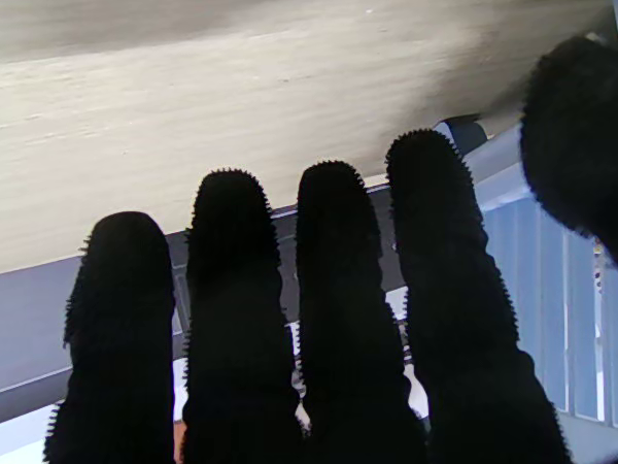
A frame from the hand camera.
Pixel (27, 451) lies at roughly 0.50 m from the camera.
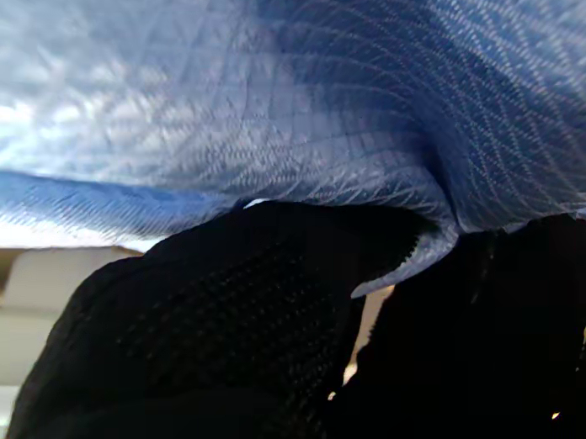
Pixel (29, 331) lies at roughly 0.19 m from the camera.
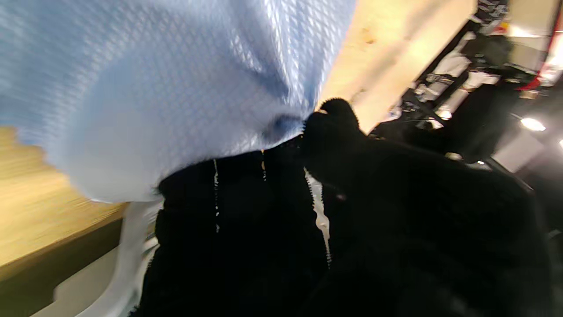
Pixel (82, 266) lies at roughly 0.19 m from the camera.
